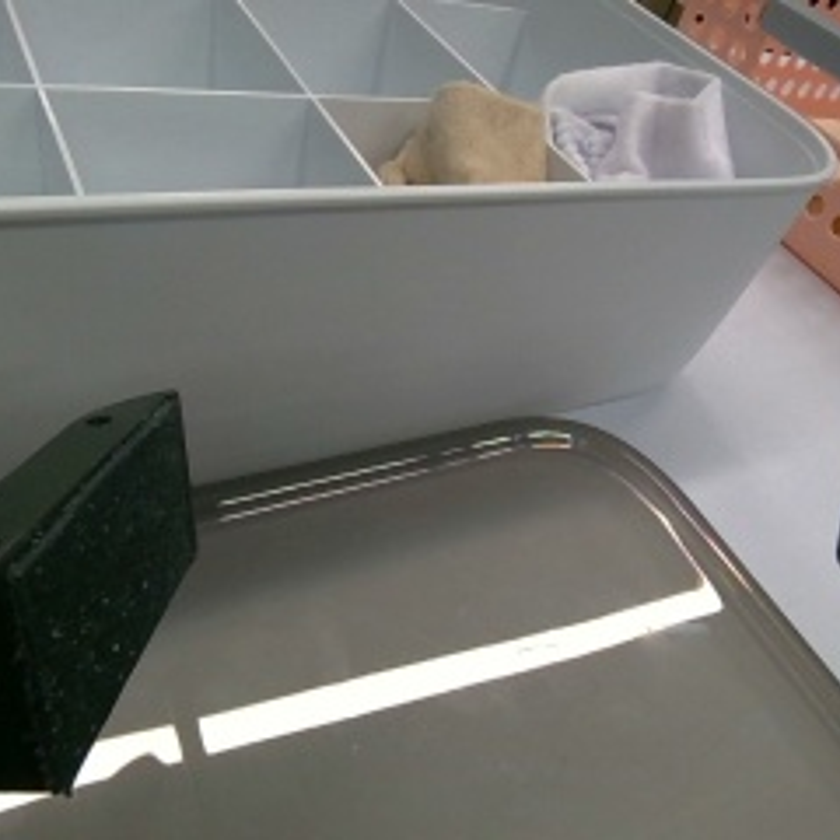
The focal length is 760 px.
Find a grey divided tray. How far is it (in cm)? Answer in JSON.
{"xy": [50, 215], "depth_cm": 9.8}
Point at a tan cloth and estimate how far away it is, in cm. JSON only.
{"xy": [474, 145], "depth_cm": 19.3}
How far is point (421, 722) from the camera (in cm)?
14.2
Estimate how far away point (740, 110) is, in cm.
22.4
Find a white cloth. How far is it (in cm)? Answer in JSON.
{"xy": [635, 113], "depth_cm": 21.5}
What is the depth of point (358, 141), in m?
0.205
